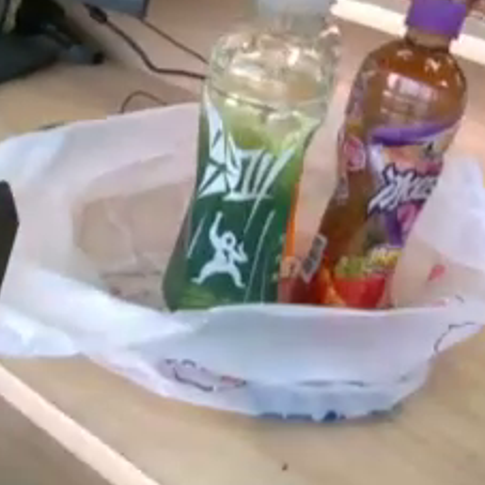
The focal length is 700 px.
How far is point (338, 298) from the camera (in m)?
0.43
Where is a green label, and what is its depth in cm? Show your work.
Pixel: (231, 238)
Edges: (190, 203), (288, 225)
Apparent span = √((288 - 190)² + (225 - 203)²) = 100 px
Actual span ≈ 5.5 cm
Distance from the camera = focal length × actual span / apparent span = 700 × 5.5 / 100 = 38.5 cm
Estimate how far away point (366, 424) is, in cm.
39.4
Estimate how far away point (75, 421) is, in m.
0.35
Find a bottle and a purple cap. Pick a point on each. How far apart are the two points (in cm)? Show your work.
Bottle: at (274, 58), depth ≈ 34.1 cm
Purple cap: at (436, 16), depth ≈ 36.9 cm
Offset in the image plane ≈ 9.3 cm
Depth offset = 36.9 - 34.1 = 2.8 cm
Straight-line distance = √(offset in the image plane² + depth offset²) = √(9.3² + 2.8²) = 9.7 cm
